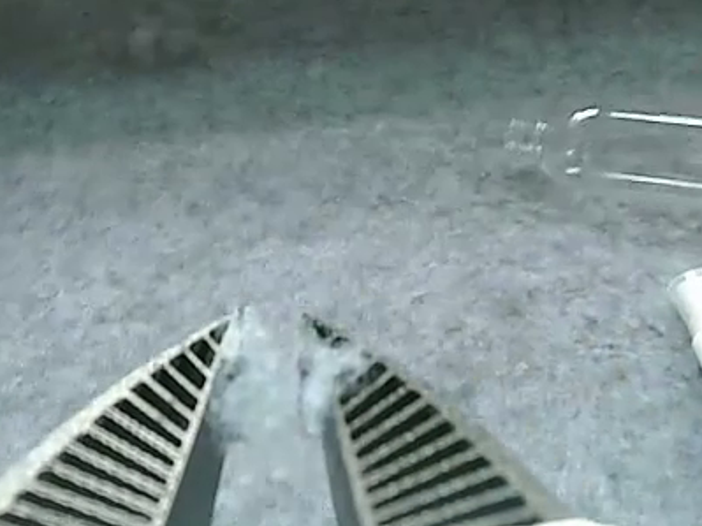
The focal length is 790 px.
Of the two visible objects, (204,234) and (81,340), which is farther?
(204,234)

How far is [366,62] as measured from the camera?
0.462 meters

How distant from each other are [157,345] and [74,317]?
0.040 m

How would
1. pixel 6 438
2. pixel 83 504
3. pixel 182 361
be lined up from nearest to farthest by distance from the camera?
pixel 83 504 → pixel 182 361 → pixel 6 438

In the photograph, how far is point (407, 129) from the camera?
0.417 meters

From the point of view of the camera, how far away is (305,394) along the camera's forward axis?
0.391ft

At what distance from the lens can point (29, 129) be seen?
1.378ft

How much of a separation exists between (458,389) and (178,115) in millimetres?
224

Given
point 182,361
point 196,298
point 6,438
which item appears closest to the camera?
point 182,361

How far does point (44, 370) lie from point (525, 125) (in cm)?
26.4

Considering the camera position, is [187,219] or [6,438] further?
[187,219]

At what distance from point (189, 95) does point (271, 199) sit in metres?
0.105

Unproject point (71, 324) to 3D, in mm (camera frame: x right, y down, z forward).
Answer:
(-115, 26, 324)

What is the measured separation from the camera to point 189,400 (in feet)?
0.375

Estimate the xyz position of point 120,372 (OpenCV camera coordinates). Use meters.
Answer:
(-0.089, 0.042, 0.307)

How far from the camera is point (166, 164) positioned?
39.7 cm

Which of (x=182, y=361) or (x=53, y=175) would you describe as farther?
(x=53, y=175)

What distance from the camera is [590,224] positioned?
366 millimetres

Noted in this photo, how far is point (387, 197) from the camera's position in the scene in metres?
0.378

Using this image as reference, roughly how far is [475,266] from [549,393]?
0.218 feet

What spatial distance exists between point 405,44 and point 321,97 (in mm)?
74

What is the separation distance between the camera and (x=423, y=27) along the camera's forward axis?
1.609 feet

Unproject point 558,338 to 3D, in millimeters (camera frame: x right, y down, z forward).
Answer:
(80, 29, 320)
